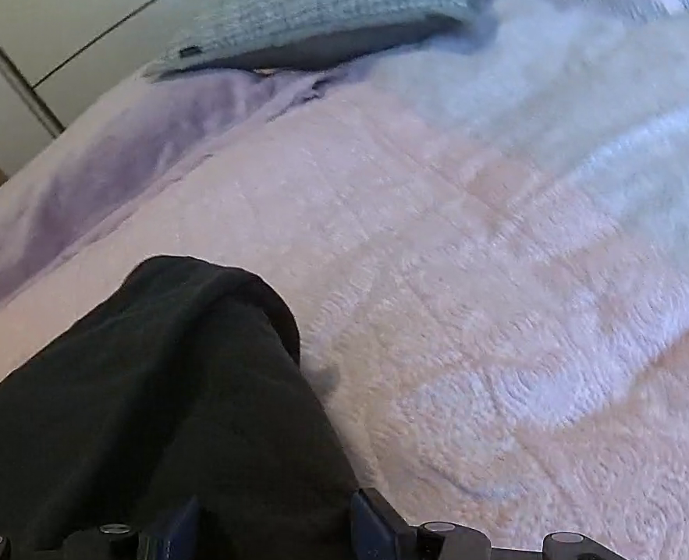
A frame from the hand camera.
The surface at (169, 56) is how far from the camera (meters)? I'd say 0.693 m.
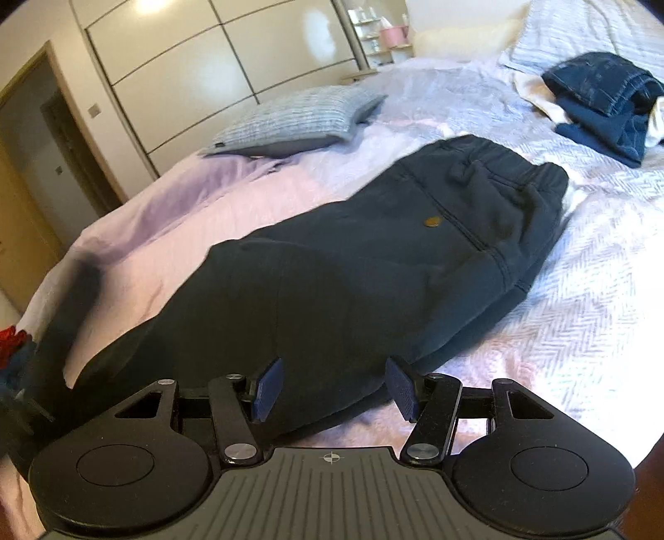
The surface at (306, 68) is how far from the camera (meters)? I'd say 1.817 m.
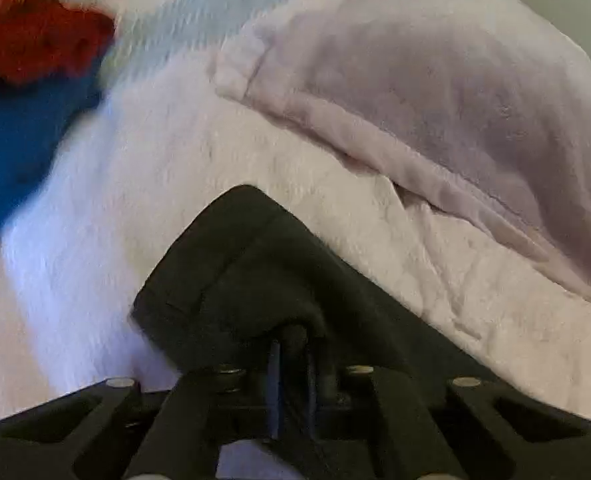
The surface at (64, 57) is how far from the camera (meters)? I'd say 0.199 m.
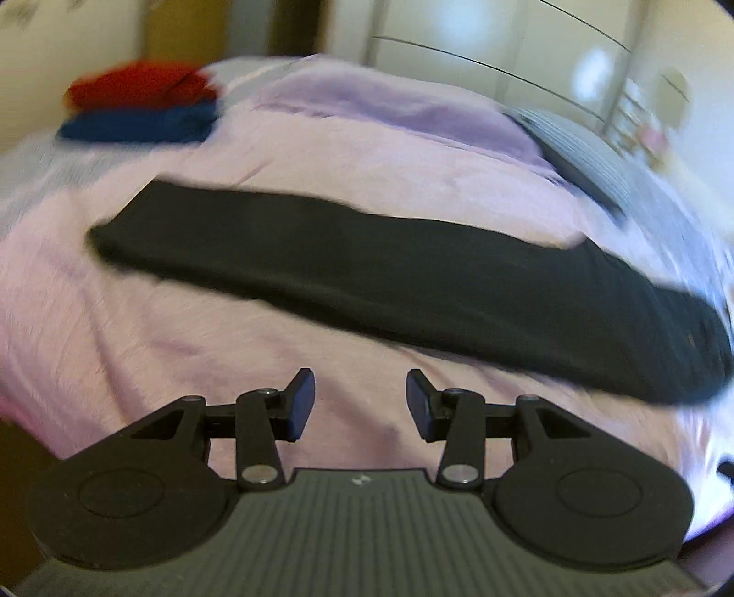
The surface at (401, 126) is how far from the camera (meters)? I'd say 0.701 m.
